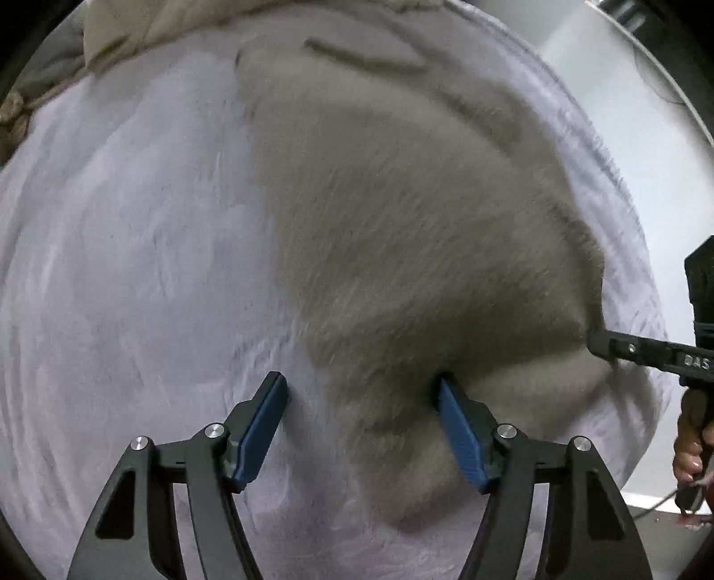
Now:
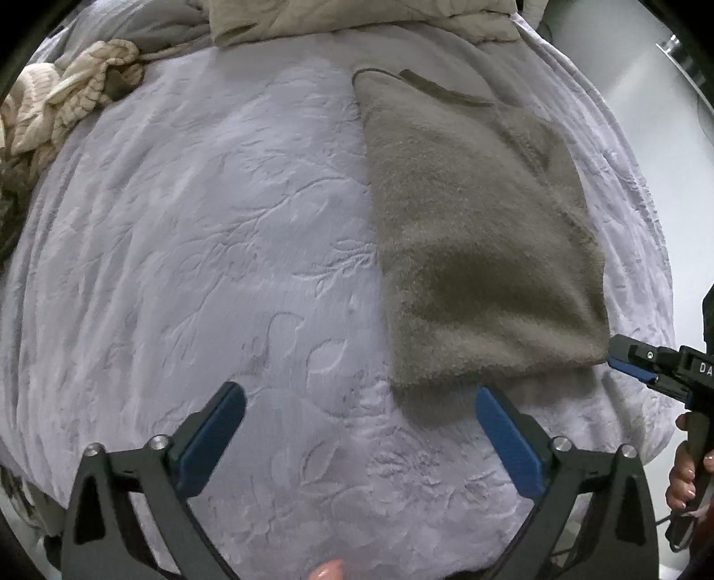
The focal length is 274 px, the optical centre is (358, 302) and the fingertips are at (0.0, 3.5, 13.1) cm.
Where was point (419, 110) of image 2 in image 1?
[334, 92]
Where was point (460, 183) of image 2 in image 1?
[415, 188]
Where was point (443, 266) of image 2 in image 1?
[413, 352]
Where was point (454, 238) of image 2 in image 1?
[425, 299]
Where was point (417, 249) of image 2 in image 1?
[364, 334]
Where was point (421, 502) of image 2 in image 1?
out of view
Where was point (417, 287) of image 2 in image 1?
[376, 396]
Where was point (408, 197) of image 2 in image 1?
[333, 230]
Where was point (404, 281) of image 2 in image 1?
[351, 389]
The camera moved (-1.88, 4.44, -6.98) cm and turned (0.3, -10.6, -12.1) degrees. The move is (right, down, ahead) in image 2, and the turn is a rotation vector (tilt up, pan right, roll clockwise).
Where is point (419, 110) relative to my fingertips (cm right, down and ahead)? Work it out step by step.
Match in image 1: (334, 92)
Lens distortion: too large to triangulate
Depth ≈ 17.8 cm
Right of the camera ≈ 4.9 cm
Down from the camera ≈ -15.5 cm
Offset = (right, down, depth) − fingertips = (4.9, -15.5, 17.8) − (0.0, 3.5, 13.1) = (4.9, -19.0, 4.7) cm
Is that point where the fingertips would close? no
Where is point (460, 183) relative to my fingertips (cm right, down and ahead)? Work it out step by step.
Match in image 1: (415, 188)
Lens distortion: too large to triangulate
Depth ≈ 16.6 cm
Right of the camera ≈ 7.0 cm
Down from the camera ≈ -8.2 cm
Offset = (right, down, depth) − fingertips = (7.0, -8.2, 16.6) − (0.0, 3.5, 13.1) = (7.0, -11.7, 3.5) cm
Is that point where the fingertips would close? no
